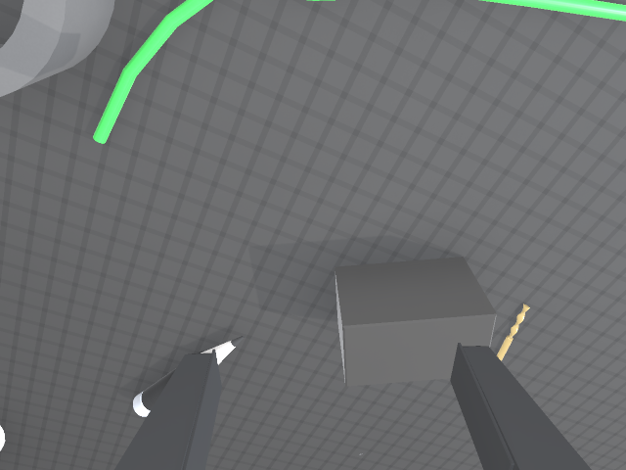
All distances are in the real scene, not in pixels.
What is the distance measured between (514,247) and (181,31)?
0.23 meters

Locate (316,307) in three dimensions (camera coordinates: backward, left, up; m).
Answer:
(-0.289, -0.002, -0.049)

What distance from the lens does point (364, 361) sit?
238 millimetres

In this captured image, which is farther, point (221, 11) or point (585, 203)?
point (585, 203)

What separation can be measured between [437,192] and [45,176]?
0.22m

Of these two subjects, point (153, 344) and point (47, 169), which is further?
point (153, 344)

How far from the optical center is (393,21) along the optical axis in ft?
0.65

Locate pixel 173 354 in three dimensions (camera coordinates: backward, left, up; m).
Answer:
(-0.308, 0.101, -0.087)

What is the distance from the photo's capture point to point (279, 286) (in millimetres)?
278

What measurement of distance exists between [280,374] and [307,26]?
0.24m

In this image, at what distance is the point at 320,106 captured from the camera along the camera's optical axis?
0.716ft

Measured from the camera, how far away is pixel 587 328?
30.8 centimetres

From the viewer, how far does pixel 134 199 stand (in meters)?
0.24

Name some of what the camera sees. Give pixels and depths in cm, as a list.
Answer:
- block [409,318]: 22.6 cm

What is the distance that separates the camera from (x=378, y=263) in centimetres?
27.0

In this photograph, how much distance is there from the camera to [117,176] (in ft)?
0.77

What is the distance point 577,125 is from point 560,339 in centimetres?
16.4

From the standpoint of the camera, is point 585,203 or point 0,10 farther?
point 585,203
